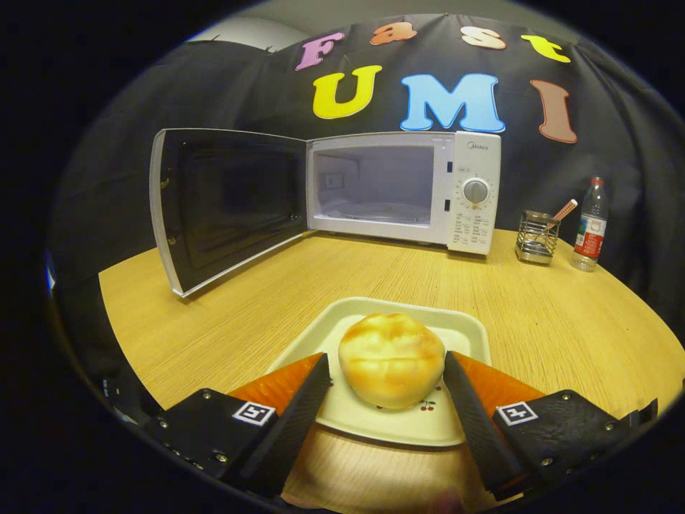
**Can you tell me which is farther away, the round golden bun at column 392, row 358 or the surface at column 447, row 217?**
the surface at column 447, row 217

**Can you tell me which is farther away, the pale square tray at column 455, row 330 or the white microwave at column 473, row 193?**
the white microwave

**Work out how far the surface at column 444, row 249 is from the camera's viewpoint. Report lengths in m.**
0.437 metres

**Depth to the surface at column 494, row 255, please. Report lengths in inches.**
15.5 inches

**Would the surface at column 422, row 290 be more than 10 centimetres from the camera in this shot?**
yes

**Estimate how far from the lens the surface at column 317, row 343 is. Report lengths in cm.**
19.3 centimetres

